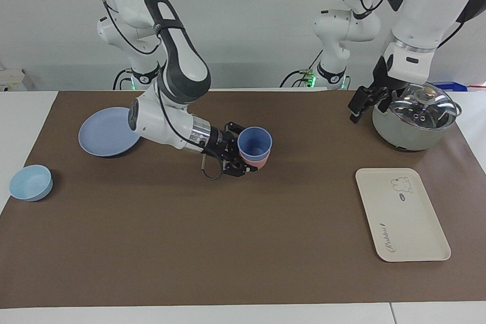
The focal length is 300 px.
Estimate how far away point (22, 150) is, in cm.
105.1
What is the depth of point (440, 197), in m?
0.98
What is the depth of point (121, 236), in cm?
88.2
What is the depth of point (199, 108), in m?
1.19
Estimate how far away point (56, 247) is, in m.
0.86
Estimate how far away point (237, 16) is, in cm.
164.4
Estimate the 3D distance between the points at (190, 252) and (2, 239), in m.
0.55
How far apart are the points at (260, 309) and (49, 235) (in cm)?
64.1
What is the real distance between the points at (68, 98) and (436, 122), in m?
1.42
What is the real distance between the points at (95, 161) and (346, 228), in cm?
85.4
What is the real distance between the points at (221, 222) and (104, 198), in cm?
38.3
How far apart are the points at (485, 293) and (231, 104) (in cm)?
99.0
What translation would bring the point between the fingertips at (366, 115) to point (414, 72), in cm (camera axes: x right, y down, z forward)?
-0.1, -5.2, -19.9
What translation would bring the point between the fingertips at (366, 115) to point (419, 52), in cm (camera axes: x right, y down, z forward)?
1.5, -9.2, -18.7
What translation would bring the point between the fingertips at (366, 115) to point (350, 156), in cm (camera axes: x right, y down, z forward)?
8.5, 10.6, 34.3
